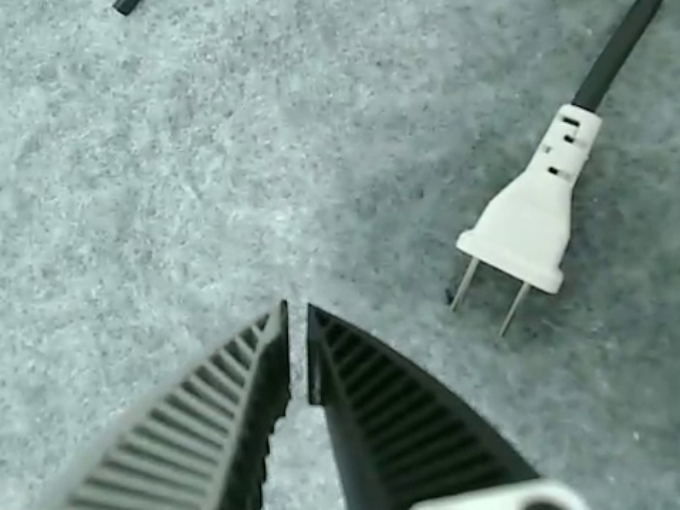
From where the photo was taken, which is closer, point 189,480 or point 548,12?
point 189,480

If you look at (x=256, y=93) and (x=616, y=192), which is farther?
(x=256, y=93)

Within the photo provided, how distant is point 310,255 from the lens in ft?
0.503

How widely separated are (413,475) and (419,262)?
0.068m

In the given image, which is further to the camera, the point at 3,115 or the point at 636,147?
the point at 3,115

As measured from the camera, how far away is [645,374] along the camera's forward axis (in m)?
0.132

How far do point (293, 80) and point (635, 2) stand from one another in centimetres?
7.7

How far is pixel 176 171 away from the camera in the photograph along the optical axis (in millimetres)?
163

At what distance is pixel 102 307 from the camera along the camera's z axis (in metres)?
0.171

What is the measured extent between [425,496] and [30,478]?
13.9 cm

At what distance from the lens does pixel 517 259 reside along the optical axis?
0.128m

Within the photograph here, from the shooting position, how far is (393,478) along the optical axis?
0.084 meters

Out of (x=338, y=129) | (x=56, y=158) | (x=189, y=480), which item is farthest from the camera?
(x=56, y=158)

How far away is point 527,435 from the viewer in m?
0.140

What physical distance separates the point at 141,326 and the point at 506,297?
0.092m

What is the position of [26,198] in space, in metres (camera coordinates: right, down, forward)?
(-0.085, -0.016, 0.177)

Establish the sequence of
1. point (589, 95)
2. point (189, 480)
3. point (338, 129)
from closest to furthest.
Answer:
point (189, 480), point (589, 95), point (338, 129)

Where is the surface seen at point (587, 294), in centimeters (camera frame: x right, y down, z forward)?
(5.2, 0.8, 13.5)

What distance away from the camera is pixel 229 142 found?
158mm

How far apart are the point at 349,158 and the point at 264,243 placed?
0.097 feet

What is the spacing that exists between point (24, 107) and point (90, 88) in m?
0.021

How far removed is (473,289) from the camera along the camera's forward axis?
0.142 m

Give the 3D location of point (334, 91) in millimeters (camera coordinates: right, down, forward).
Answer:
(-1, -38, 149)
